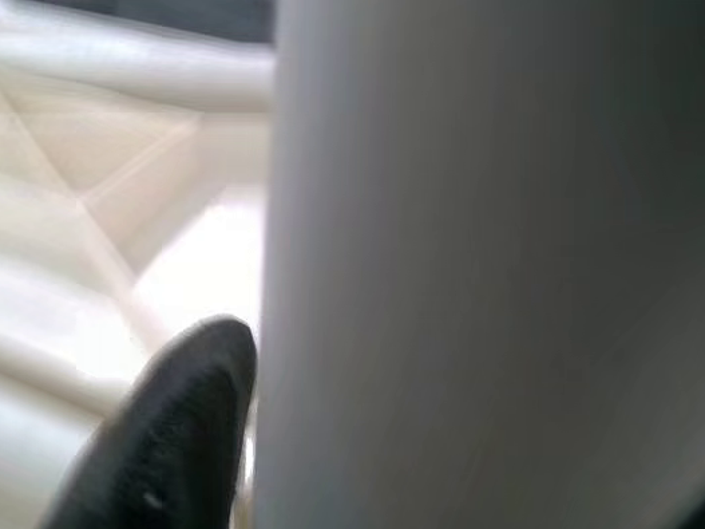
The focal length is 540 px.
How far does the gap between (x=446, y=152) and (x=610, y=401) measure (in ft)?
0.094

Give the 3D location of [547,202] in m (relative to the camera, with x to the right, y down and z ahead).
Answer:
(0.017, -0.005, 0.047)

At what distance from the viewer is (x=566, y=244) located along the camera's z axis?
0.047 m

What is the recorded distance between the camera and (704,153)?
4.3cm

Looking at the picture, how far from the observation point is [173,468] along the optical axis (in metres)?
0.064

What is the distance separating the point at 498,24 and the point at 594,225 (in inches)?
0.72

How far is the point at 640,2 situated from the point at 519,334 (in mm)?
28

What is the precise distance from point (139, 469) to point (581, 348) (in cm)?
4.9

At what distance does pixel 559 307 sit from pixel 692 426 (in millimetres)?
22

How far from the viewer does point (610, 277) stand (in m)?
0.047

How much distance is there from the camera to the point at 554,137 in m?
0.046

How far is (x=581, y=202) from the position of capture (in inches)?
1.82

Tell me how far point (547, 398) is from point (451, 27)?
35 mm

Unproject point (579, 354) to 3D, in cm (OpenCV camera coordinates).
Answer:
(2.1, 0.8, 5.1)

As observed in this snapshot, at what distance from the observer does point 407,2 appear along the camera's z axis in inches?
1.54

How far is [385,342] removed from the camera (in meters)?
0.056

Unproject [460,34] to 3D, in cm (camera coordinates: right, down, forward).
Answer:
(0.9, -1.8, 4.3)

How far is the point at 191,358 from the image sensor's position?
0.076m
